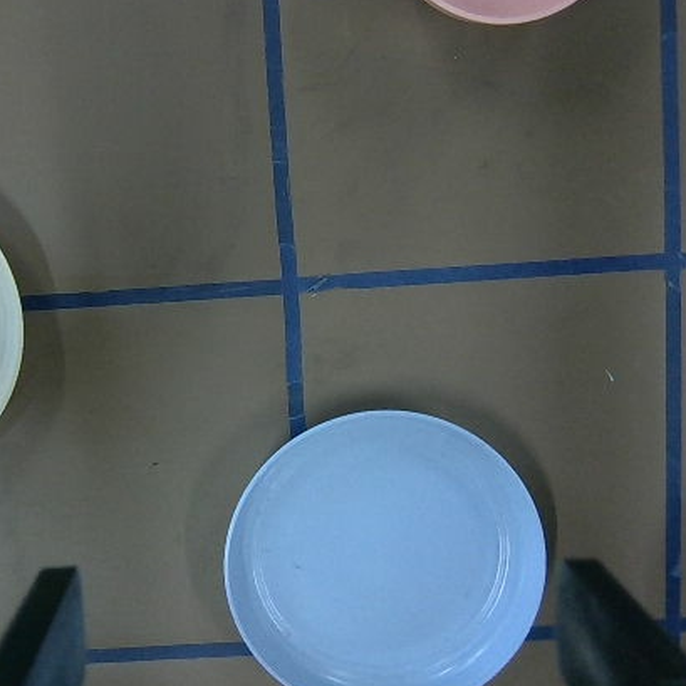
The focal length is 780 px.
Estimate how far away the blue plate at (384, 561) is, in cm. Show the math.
Real size ≈ 20.3 cm
Opposite edges: (225, 556), (545, 556)
Size in the image = 545 - 225 = 320 px
Distance = focal length · real size / size in the image = 780 · 20.3 / 320 = 49.5 cm
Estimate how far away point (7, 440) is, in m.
0.508
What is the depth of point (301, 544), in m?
0.510
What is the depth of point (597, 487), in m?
0.506
